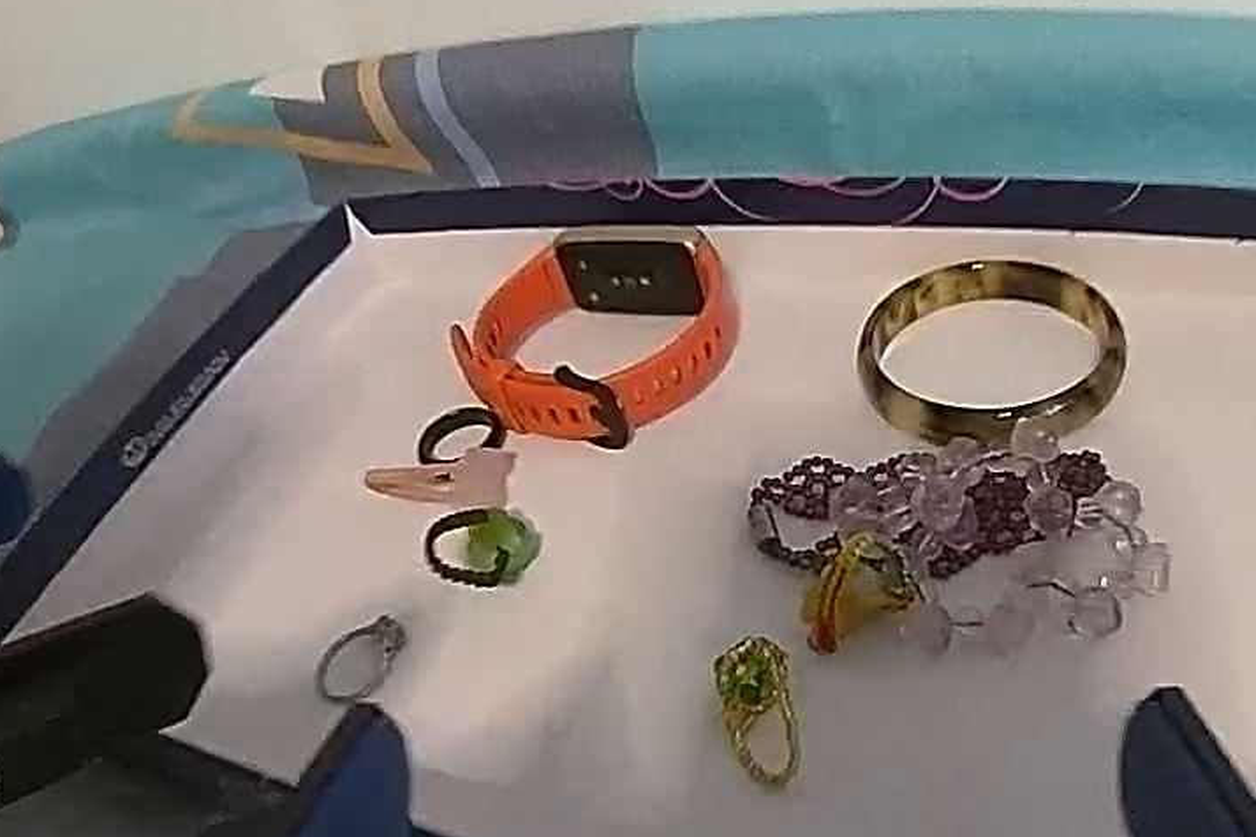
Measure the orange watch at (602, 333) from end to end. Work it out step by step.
Physical size ~ 6.6 cm
Edges: (494, 410), (716, 253)
Apparent size = sqrt((716 - 494)**2 + (410 - 253)**2) = 272 px
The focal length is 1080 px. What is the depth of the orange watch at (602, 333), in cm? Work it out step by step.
Distance from the camera = focal length * physical size / apparent size = 1080 * 6.6 / 272 = 26.2 cm
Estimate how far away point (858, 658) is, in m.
0.194
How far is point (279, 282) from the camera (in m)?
0.300
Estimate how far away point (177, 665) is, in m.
0.128
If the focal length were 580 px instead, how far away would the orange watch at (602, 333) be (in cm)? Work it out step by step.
Distance from the camera = focal length * physical size / apparent size = 580 * 6.6 / 272 = 14.1 cm
